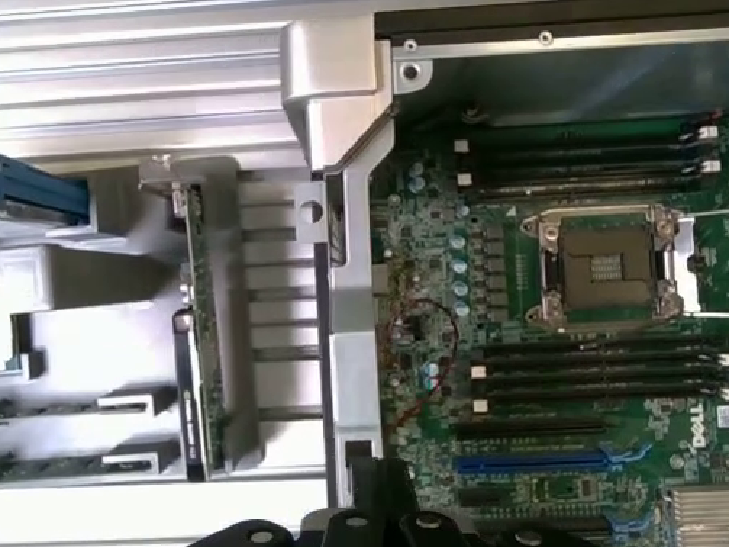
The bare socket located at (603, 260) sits 36.2 cm from the camera.
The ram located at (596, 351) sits 36.1 cm from the camera.
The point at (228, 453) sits 33.6 cm from the camera.
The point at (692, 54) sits 25.3 cm from the camera.
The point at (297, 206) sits 22.5 cm from the camera.
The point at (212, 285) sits 34.2 cm from the camera.
